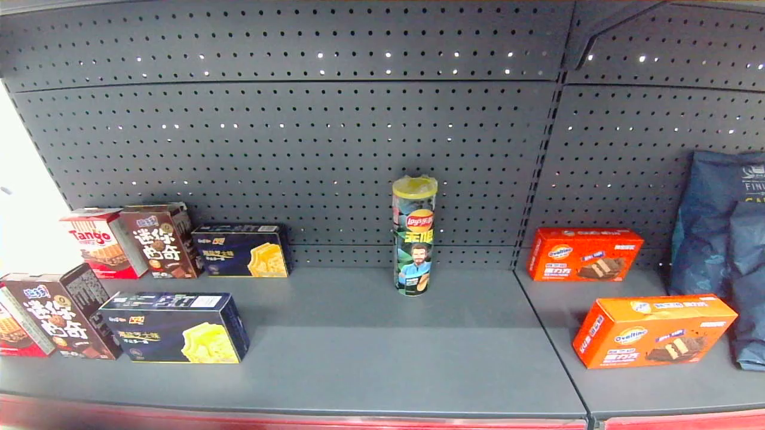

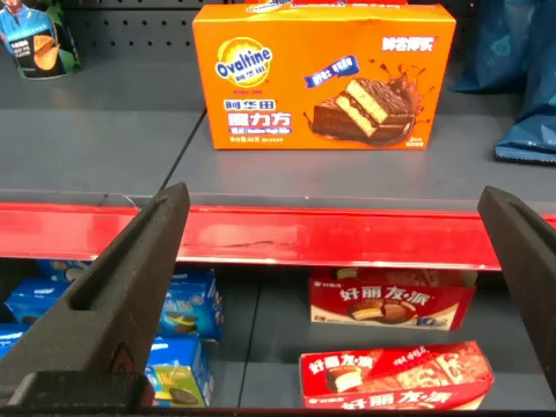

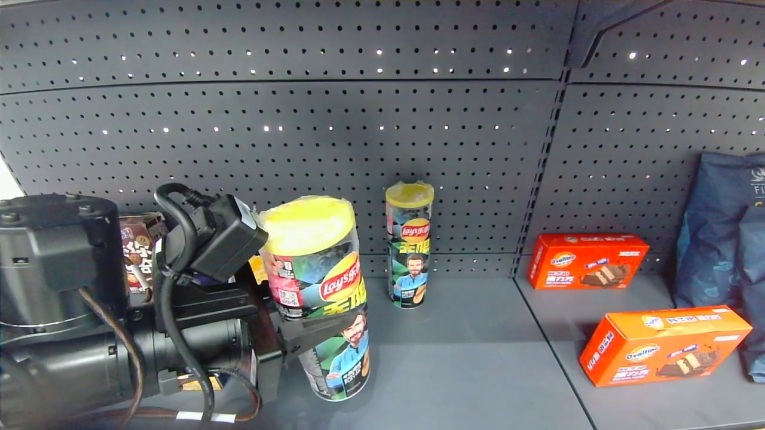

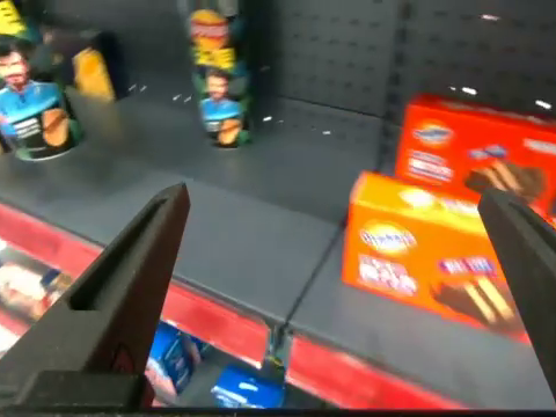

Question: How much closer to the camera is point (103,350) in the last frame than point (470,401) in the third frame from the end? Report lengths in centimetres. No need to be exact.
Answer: 39 centimeters

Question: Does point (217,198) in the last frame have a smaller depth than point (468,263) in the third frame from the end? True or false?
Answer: false

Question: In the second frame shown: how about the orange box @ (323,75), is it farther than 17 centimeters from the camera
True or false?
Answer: true

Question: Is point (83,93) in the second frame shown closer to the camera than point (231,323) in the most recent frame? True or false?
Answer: false

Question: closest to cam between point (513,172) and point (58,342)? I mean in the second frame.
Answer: point (58,342)

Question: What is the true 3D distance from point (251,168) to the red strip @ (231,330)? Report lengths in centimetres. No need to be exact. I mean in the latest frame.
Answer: 22 centimeters

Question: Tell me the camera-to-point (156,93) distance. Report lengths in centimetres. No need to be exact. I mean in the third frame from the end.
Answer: 42 centimeters

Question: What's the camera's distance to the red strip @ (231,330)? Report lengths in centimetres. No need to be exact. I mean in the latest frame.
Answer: 34 centimeters

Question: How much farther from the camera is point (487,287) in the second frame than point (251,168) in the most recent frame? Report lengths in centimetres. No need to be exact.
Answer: 16 centimeters

